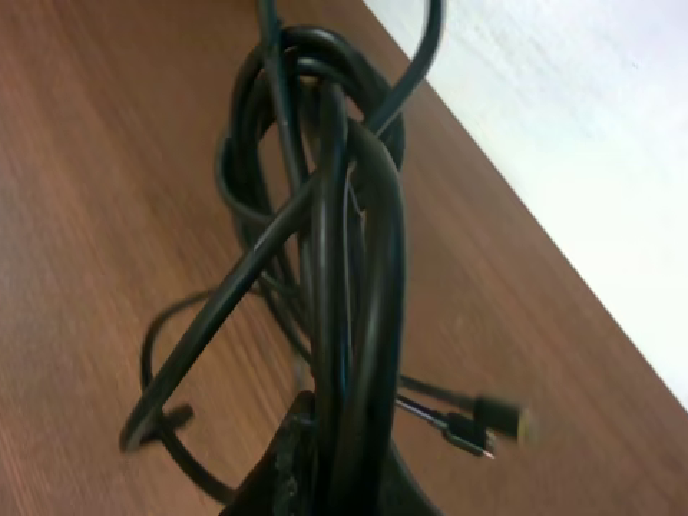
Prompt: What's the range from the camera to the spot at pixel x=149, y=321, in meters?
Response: 0.392 meters

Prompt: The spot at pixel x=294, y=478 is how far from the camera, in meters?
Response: 0.063 meters

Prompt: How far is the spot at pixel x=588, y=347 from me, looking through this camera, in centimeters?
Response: 52.8 centimeters

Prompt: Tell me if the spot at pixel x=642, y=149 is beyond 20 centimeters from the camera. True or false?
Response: true

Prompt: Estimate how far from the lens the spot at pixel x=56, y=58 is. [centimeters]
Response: 48.4 centimeters

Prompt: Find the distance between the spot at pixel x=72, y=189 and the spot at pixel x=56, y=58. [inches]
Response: 6.7 inches

